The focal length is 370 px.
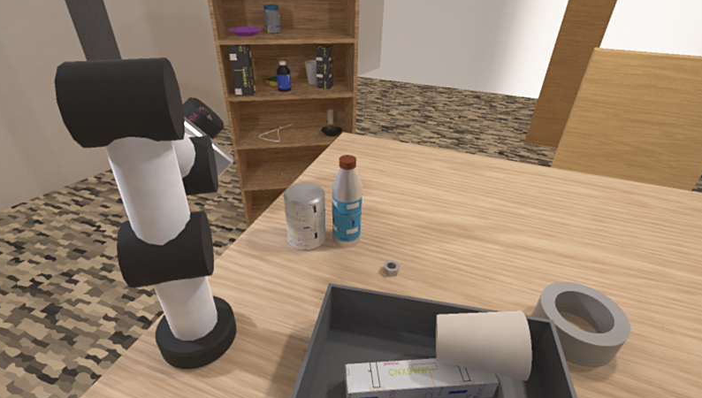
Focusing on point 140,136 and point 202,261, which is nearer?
point 140,136

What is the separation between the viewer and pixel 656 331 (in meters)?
0.561

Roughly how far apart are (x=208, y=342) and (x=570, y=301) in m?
0.538

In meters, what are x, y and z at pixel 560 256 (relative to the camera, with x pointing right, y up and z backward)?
(0.394, -0.109, -0.697)

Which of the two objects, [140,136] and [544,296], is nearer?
[140,136]

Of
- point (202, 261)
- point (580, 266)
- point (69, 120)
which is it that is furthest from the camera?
point (580, 266)

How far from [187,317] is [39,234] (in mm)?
2190

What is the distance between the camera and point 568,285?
57.1 cm

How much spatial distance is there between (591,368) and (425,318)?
9.24 inches

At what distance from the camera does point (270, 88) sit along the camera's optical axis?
1850mm

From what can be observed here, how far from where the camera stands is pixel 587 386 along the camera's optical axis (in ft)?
1.592

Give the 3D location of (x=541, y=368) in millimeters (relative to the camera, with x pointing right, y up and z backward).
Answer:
(250, -222, -484)

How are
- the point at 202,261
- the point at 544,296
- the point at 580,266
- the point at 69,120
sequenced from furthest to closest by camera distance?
1. the point at 580,266
2. the point at 544,296
3. the point at 202,261
4. the point at 69,120

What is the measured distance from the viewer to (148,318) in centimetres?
158.4

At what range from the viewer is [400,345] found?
0.526 m

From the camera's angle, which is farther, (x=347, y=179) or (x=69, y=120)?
(x=347, y=179)

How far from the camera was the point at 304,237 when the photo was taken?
0.674 metres

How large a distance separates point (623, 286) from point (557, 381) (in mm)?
310

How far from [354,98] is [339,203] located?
4.157 ft

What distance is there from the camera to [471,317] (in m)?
0.449

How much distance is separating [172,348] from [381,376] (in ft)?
0.897

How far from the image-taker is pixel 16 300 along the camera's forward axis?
1651 millimetres

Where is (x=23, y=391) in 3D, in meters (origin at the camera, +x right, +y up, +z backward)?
(-1.182, -0.692, -1.310)
